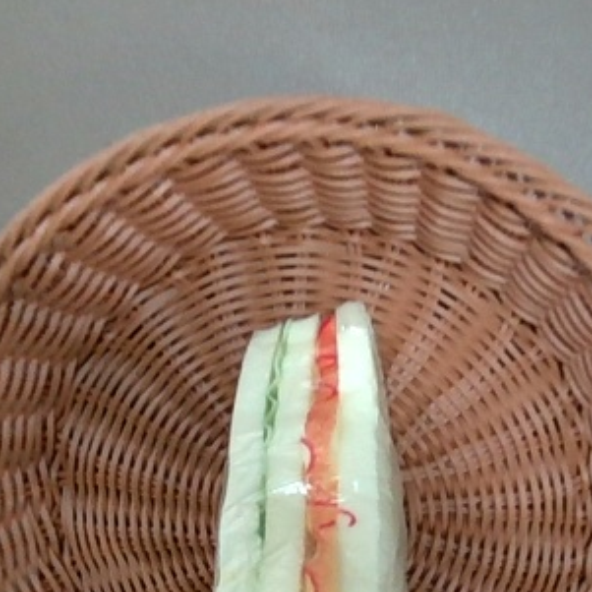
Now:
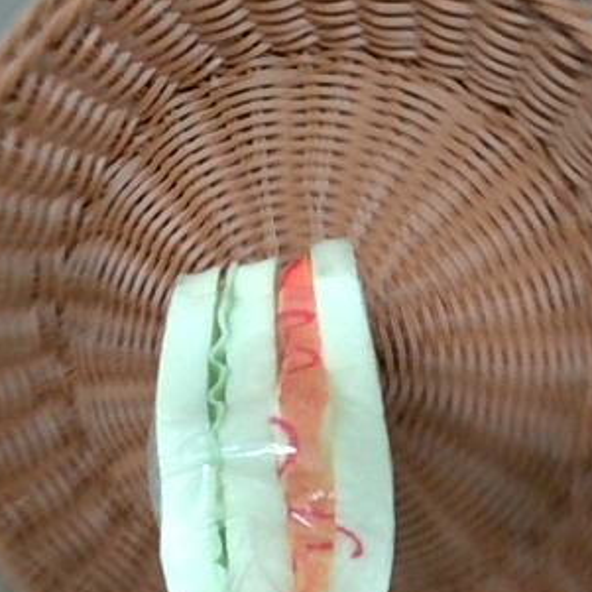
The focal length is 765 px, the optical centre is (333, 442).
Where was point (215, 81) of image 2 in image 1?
[264, 239]
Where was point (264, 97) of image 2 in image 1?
[309, 265]
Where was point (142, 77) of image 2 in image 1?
[197, 225]
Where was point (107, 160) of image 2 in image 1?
[141, 286]
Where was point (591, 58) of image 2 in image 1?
out of view
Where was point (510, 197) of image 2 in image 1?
[520, 403]
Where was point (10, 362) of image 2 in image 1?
[4, 464]
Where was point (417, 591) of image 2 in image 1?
out of view
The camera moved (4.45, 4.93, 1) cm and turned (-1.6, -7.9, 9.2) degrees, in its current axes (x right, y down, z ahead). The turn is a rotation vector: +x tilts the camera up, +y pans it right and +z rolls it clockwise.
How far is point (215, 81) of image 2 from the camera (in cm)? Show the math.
In image 1: (264, 239)
Lens distortion: small
Corrected for the turn = (264, 239) rotated by (1.6, 7.9, -9.2) degrees = (336, 223)
Shift in y = 223 − 81 = 142 px
Pixels from centre = 223 − 442 = -219 px
Depth = (focal length × move down − pixels from centre × move ahead) ÷ shift = (765 × 4.93 − (-219) × 1) ÷ 142 = (3771.45 − (-219)) ÷ 142 = 3990.45 ÷ 142 = 28.1 cm
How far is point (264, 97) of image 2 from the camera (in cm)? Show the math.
In image 1: (309, 265)
Lens distortion: small
Corrected for the turn = (309, 265) rotated by (1.6, 7.9, -9.2) degrees = (384, 240)
Shift in y = 240 − 97 = 143 px
Pixels from centre = 240 − 442 = -202 px
Depth = (focal length × move down − pixels from centre × move ahead) ÷ shift = (765 × 4.93 − (-202) × 1) ÷ 143 = (3771.45 − (-202)) ÷ 143 = 3973.45 ÷ 143 = 27.8 cm
